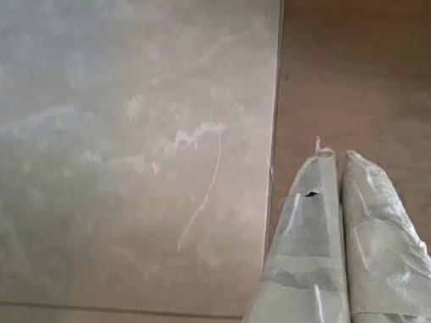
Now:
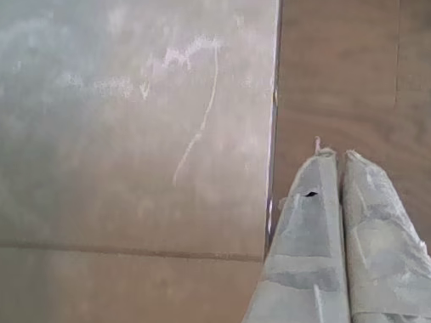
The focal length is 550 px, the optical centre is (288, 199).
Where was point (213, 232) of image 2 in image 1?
[213, 294]
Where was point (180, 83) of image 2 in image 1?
[187, 161]
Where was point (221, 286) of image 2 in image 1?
out of view
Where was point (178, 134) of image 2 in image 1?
[184, 205]
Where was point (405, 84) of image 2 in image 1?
[385, 163]
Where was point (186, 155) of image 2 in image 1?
[191, 223]
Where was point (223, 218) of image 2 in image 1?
[222, 281]
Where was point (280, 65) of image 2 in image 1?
[275, 147]
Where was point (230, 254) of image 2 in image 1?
[228, 315]
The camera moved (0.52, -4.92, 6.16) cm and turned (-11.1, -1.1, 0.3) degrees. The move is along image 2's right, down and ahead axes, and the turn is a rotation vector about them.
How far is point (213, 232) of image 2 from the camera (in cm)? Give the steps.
In image 1: (213, 294)
Lens distortion: small
Corrected for the turn = (213, 294) rotated by (11.1, 1.1, -0.3) degrees = (225, 187)
Parallax in y = 187 - 232 = -45 px
Pixels from centre = 187 - 199 = -12 px
Depth = (focal length * move down - pixels from centre * move ahead) / parallax = (550 * (-4.92) - (-12) * 6.16) / (-45) = (-2706 - (-73.92)) / (-45) = -2632.08 / (-45) = 58.5 cm
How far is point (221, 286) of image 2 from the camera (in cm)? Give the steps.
In image 1: out of view, so can't triangulate
Depth ~ 58.8 cm
